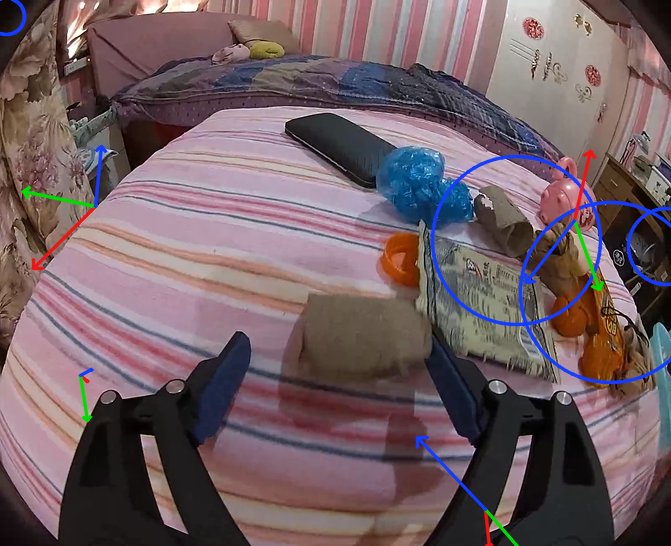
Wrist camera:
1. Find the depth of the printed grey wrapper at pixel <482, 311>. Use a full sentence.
Measured from the camera, the printed grey wrapper at pixel <482, 311> is 13.3 cm away.
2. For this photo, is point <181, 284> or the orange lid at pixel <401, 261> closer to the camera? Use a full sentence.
Measured from the camera, the closer of point <181, 284> and the orange lid at pixel <401, 261> is point <181, 284>.
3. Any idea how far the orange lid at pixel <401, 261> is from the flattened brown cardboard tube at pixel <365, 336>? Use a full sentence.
The estimated distance from the flattened brown cardboard tube at pixel <365, 336> to the orange lid at pixel <401, 261> is 8.4 cm.
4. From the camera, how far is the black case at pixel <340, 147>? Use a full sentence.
The black case at pixel <340, 147> appears at a camera distance of 25.5 cm.
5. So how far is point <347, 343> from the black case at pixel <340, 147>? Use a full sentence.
The vector from point <347, 343> to the black case at pixel <340, 147> has a length of 22.1 cm.
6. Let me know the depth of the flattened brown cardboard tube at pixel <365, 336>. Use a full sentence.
The flattened brown cardboard tube at pixel <365, 336> appears at a camera distance of 10.1 cm.
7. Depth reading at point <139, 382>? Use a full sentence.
From where the picture was taken, point <139, 382> is about 9.4 cm away.
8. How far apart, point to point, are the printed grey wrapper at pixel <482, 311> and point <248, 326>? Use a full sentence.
The real-world distance between the printed grey wrapper at pixel <482, 311> and point <248, 326> is approximately 13.2 cm.
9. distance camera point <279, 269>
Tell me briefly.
The range from the camera to point <279, 269> is 15.8 cm.
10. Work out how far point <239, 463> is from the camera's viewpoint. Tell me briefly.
The distance between the lens and point <239, 463> is 8.2 cm.
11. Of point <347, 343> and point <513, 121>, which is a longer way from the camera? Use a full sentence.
Seen from the camera, of point <347, 343> and point <513, 121> the further one is point <513, 121>.
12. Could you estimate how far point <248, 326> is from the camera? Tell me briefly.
The photo places point <248, 326> at a depth of 12.9 cm.
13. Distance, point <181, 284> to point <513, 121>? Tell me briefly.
Straight-line distance, point <181, 284> to point <513, 121>: 116.8 cm.
